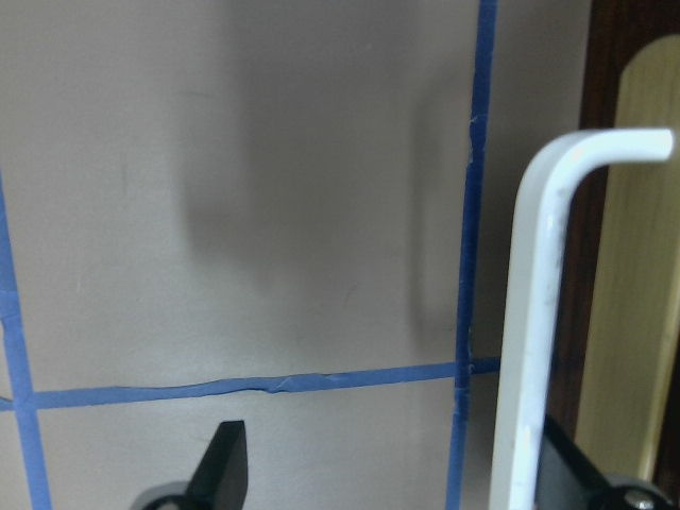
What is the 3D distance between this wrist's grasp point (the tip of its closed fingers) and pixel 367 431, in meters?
0.146

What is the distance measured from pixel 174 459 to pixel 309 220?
0.512 ft

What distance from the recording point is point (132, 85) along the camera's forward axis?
9.08 inches

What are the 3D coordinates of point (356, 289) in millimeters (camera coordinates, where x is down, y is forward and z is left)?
(18, 276, -8)

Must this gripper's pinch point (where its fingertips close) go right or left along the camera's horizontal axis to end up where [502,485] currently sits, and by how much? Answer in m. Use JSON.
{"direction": "right", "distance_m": 0.040}

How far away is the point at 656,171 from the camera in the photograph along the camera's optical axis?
0.157 metres

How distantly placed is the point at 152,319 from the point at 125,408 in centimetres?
5.3

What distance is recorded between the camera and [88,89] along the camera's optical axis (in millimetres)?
228

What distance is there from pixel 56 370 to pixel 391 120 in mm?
217

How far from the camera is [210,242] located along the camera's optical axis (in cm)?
25.4

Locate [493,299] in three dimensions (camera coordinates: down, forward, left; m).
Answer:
(0.025, 0.293, -0.090)

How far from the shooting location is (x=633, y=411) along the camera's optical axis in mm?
165

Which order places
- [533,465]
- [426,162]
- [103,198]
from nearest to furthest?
[533,465] → [103,198] → [426,162]

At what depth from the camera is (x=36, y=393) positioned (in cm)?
25.6

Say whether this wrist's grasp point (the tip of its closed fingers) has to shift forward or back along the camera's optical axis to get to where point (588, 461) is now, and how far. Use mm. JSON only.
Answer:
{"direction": "back", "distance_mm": 41}

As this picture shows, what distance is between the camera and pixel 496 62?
26.0 centimetres

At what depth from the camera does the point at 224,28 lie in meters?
0.232

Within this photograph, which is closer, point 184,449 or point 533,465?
point 533,465

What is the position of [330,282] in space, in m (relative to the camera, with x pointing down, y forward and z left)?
(0.014, 0.272, 0.007)

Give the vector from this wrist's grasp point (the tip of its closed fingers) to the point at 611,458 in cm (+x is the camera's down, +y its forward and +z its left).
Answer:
(1.4, 1.4, -8.3)

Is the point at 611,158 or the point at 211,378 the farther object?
the point at 211,378

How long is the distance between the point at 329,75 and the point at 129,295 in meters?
0.151

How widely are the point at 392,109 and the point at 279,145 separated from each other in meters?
0.061

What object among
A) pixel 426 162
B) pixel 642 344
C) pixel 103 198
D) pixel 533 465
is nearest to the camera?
pixel 533 465

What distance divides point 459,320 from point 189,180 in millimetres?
171

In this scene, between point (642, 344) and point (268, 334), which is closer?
point (642, 344)

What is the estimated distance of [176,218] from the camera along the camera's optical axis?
0.815 feet
